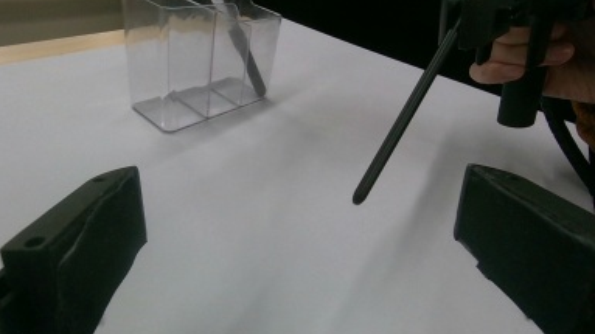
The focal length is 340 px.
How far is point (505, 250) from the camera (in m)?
0.076
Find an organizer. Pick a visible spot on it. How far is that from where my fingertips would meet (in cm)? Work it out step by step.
Where the fingertips would meet: pixel (296, 176), depth ≈ 11.2 cm
Organizer: pixel (201, 44), depth ≈ 25.1 cm
Forward = object depth - fingertip depth = 25.1 - 11.2 = 13.9 cm
Right of the fingertips ≈ -5.8 cm
Down from the fingertips ≈ -9.1 cm
Distance = sqrt(forward^2 + right^2 + down^2) = sqrt(13.9^2 + (-5.8)^2 + (-9.1)^2) = 17.6 cm
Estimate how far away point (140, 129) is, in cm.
27.5
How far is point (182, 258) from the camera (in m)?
0.186
